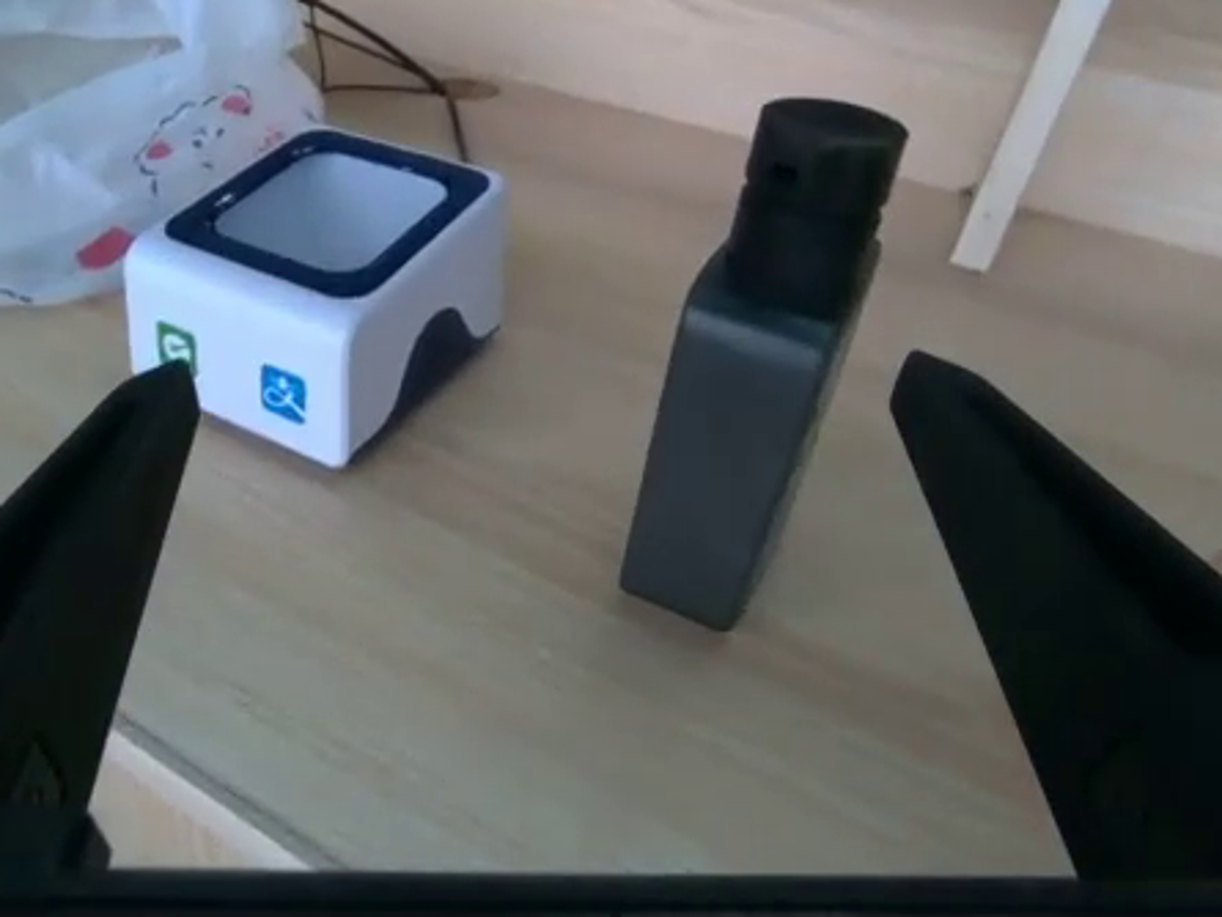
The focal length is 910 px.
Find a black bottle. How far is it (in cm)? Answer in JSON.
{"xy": [767, 325], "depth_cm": 20.1}
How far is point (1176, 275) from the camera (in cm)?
44.7
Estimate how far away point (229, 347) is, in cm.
30.0
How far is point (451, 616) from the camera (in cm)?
26.5
